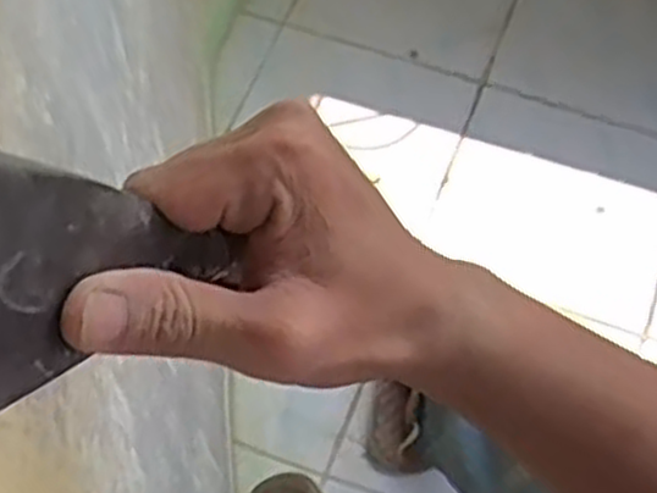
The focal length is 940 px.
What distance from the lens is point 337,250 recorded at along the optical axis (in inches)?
10.23

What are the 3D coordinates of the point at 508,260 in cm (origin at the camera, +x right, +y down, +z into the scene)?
(25.3, 2.0, 132.0)

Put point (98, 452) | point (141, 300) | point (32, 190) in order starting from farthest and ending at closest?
point (98, 452)
point (141, 300)
point (32, 190)

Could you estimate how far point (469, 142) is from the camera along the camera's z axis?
1294 millimetres

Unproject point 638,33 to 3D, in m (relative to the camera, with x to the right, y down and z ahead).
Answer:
(0.438, -0.300, 1.348)

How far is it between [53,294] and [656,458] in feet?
0.628

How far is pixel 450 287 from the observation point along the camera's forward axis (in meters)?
0.297

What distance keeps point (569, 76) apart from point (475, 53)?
145 mm

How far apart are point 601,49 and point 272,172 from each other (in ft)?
3.982

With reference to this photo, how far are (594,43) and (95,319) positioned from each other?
1.260 metres

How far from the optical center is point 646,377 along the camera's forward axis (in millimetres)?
321

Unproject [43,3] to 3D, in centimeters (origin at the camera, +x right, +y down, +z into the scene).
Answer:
(-11.4, -9.7, 38.8)

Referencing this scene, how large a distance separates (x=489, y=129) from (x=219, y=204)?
3.714 ft

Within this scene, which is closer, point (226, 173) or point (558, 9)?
point (226, 173)

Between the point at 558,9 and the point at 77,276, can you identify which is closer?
the point at 77,276

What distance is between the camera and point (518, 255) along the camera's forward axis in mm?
1315

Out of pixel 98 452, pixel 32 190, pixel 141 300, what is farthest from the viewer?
pixel 98 452

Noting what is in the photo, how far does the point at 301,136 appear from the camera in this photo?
26.0 cm

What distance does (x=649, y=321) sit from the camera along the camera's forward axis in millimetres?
1242

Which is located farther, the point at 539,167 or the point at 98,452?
the point at 539,167

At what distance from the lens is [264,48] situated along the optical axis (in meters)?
1.332

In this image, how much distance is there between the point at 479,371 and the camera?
28.7 centimetres

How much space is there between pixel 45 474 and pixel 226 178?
12.6 centimetres
